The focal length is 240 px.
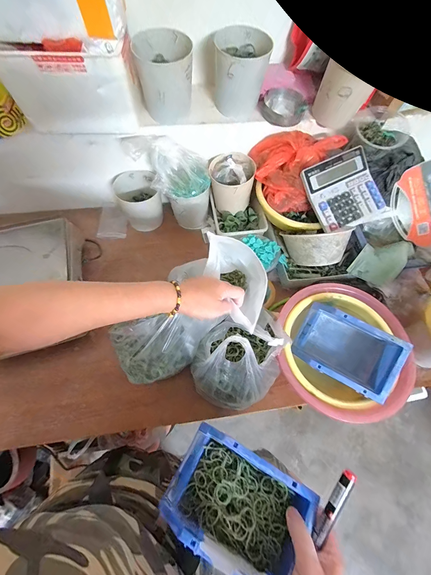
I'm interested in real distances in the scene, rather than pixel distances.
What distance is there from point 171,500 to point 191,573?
4.05 inches

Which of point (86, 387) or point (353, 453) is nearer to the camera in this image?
point (86, 387)

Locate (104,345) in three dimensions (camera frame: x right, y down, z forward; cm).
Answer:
(-24.8, 12.8, 54.1)

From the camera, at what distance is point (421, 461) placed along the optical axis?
1171mm

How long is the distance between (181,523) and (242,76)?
757mm

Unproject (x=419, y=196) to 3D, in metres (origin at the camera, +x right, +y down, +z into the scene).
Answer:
(0.490, -0.218, 0.583)

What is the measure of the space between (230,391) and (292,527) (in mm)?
190

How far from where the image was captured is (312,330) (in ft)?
1.79

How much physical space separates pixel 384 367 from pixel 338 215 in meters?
0.34

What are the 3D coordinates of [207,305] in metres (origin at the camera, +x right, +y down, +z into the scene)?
(-0.011, 0.027, 0.357)

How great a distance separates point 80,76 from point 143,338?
48.2 cm

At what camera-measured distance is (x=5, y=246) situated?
51.5 cm

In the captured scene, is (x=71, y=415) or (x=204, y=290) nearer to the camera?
(x=204, y=290)

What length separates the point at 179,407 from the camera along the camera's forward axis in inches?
19.73

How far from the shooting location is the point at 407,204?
1.920 ft

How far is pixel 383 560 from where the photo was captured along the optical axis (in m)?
1.00

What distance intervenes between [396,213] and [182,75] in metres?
0.56

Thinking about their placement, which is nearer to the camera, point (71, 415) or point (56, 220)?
point (71, 415)

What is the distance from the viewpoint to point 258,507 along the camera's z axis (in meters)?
0.32

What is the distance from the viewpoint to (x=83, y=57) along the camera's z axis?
16.28 inches

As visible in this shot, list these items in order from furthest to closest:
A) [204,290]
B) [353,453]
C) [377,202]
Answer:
[353,453], [377,202], [204,290]

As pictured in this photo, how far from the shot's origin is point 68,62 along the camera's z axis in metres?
0.41

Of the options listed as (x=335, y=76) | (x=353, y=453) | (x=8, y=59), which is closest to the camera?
(x=8, y=59)
